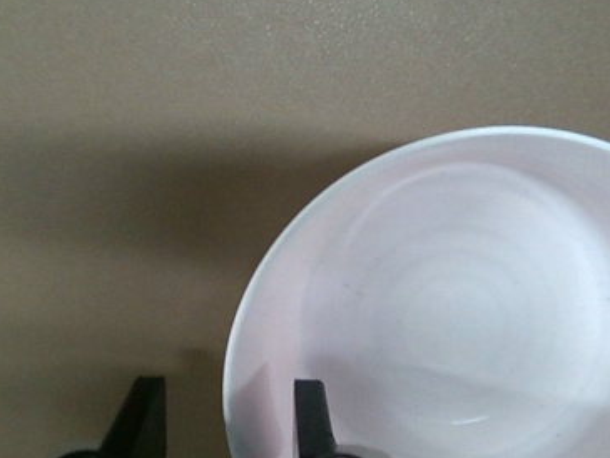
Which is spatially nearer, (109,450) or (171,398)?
(109,450)

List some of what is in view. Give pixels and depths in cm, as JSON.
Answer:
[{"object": "pink bowl", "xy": [515, 330], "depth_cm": 18.8}]

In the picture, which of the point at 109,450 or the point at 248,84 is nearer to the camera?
the point at 109,450

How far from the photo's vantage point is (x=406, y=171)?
17.3cm

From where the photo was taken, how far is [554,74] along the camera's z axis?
0.570 ft

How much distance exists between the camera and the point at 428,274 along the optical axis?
18.4 cm

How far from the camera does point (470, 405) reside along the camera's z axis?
7.57 inches

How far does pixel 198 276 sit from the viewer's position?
7.29 inches

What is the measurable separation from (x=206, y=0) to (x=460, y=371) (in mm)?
125

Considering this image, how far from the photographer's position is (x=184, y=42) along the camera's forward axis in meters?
0.170

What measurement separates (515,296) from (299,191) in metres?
0.067

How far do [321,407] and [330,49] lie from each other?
0.091 meters

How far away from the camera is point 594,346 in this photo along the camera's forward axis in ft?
0.616

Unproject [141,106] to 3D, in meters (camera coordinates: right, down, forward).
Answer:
(-0.045, -0.034, 0.174)

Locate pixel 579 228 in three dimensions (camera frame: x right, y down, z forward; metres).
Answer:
(0.073, -0.001, 0.178)

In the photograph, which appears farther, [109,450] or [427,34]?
[427,34]

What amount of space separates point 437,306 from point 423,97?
5.8 cm

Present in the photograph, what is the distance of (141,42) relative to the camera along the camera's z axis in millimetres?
170
